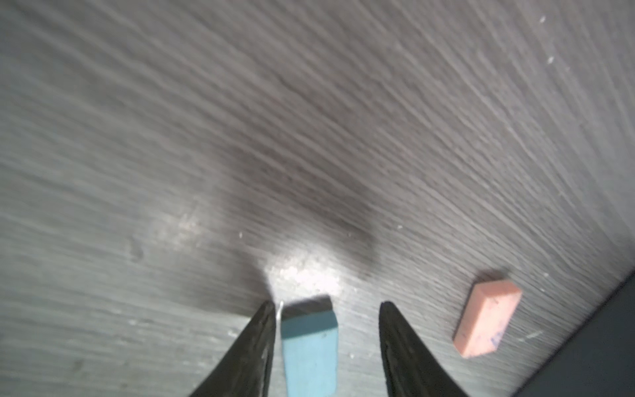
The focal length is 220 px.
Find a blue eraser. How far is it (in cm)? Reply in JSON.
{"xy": [309, 332], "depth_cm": 9.4}
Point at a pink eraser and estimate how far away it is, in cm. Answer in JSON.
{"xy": [494, 298], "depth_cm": 11.6}
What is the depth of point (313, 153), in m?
0.077
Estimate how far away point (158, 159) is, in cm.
6.6
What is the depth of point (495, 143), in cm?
9.3
